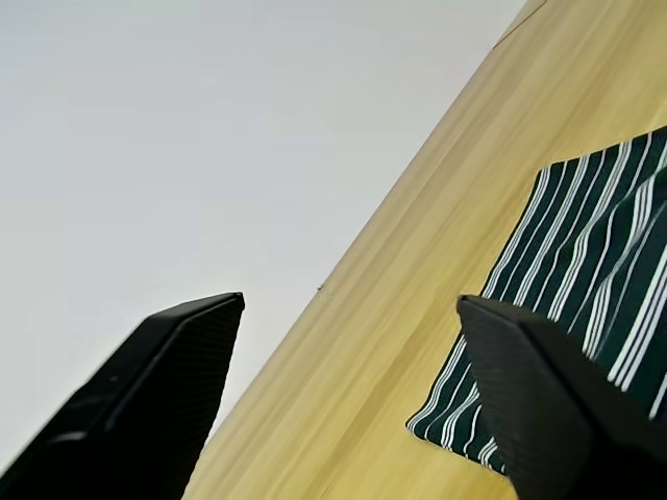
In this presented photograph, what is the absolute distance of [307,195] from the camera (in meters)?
0.796

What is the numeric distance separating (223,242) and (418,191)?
46.5 cm

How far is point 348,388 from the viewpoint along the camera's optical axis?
0.402m

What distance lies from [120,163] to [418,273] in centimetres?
69.4

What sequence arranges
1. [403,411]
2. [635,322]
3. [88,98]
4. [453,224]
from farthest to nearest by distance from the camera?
[88,98] > [453,224] > [403,411] > [635,322]

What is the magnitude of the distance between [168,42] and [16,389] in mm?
843

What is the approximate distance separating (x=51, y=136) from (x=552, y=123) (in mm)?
935

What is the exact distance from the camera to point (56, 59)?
669 millimetres

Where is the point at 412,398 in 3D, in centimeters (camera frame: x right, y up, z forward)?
(7.0, -12.1, 29.9)

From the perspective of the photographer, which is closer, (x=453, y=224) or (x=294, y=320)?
(x=453, y=224)

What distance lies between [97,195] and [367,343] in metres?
0.681

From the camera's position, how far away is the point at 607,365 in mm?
182

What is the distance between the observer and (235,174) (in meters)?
0.753

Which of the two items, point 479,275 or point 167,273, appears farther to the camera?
point 167,273

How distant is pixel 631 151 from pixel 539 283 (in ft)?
0.453

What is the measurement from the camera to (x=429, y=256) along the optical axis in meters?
0.446

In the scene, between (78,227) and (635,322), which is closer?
(635,322)

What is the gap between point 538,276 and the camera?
0.874 ft

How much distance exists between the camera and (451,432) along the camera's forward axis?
240mm

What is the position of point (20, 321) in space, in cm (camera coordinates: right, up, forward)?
(-68.6, -10.8, 67.3)

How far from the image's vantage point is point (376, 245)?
0.648 meters

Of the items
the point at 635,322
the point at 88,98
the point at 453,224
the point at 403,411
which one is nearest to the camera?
the point at 635,322

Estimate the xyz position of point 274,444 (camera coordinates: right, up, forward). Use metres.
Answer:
(-0.094, -0.257, 0.469)
